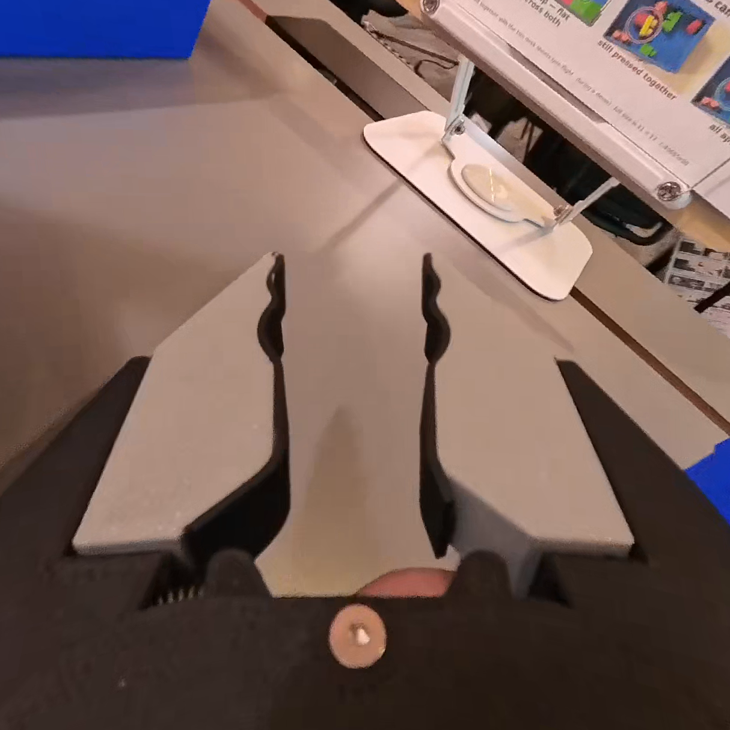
the point at [528, 475] distance from viewpoint: 7.4 cm
farther one between the point at [257, 209] and the point at [448, 489]: The point at [257, 209]
nearer the camera, the point at [352, 358] or the point at [413, 250]: The point at [352, 358]
farther of the point at [700, 125] and the point at [210, 403]: The point at [700, 125]
Distance (the point at [210, 403], the point at [700, 125]): 32.4 cm
